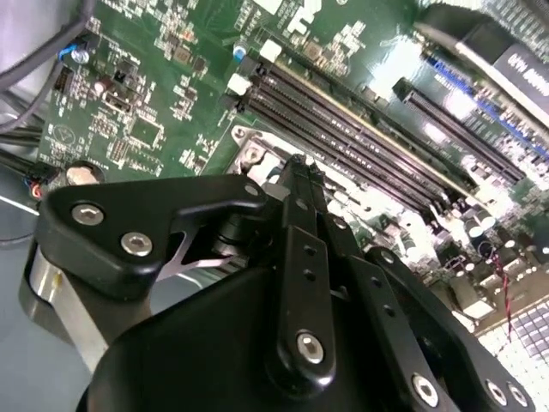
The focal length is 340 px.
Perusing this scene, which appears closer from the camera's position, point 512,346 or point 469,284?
point 512,346

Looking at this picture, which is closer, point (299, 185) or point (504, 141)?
point (299, 185)

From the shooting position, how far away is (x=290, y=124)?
183mm

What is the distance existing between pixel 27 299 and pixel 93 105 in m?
0.135

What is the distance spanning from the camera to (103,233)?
71 mm

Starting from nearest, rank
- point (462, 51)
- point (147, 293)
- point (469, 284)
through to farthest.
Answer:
point (147, 293)
point (462, 51)
point (469, 284)

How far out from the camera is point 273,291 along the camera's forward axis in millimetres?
79

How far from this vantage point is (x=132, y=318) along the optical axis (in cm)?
6.9

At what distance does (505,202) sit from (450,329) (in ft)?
0.517

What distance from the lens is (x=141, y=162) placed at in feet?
0.673

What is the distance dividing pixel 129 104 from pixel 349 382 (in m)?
0.161

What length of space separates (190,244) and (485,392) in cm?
8.1

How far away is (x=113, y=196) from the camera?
0.267 feet

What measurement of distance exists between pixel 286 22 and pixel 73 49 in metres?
0.097

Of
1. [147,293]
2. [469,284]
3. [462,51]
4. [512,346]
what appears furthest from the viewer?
[469,284]

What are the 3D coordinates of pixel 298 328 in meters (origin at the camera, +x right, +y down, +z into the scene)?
(0.005, 0.024, 0.065)

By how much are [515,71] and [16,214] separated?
26.5 cm

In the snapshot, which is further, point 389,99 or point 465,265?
point 465,265

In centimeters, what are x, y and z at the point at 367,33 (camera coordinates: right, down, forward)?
(4.4, -8.0, 15.8)

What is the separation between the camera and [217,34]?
161 mm

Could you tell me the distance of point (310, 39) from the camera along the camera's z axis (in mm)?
161

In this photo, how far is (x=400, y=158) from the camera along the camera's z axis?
0.193 m

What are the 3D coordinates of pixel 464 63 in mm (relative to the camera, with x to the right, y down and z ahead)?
(62, -46, 109)
